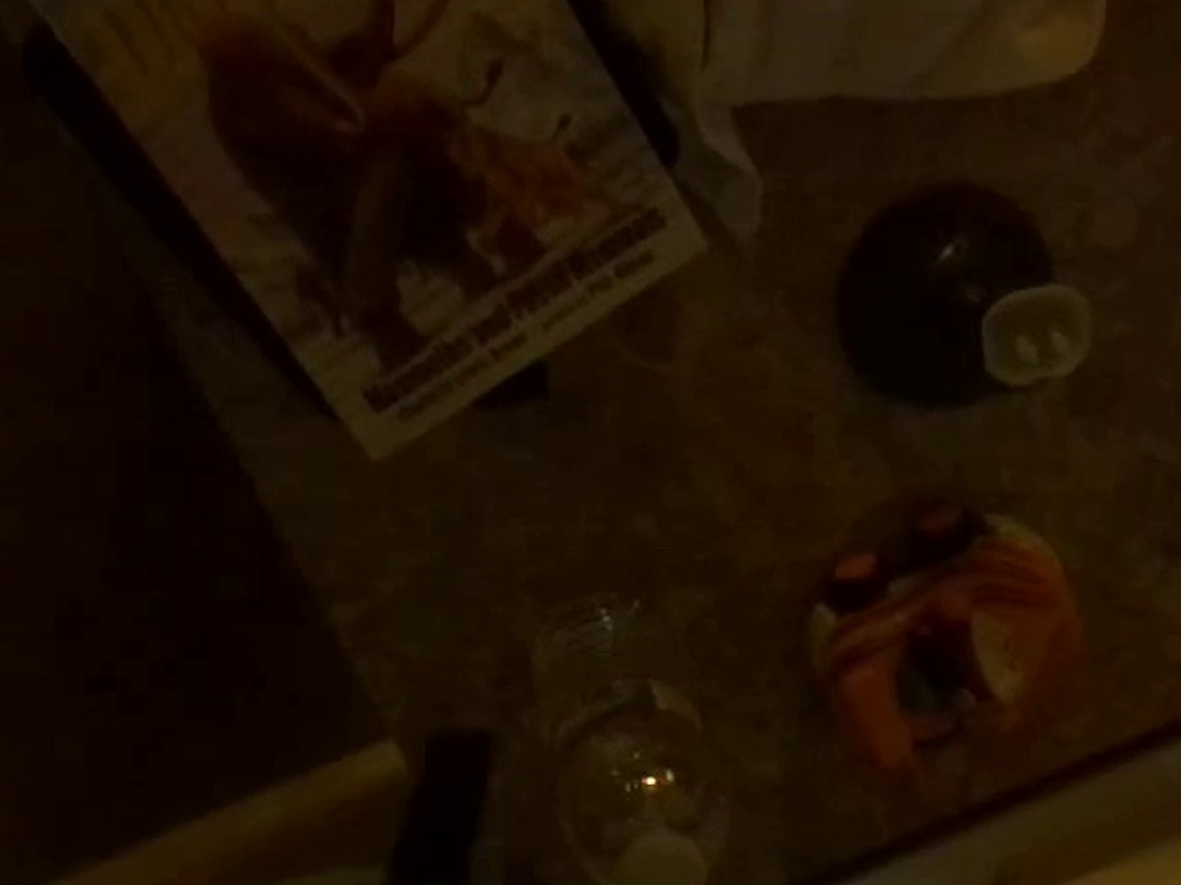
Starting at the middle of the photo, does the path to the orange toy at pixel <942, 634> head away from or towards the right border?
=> towards
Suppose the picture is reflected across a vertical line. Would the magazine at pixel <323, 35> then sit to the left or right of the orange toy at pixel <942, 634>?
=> right
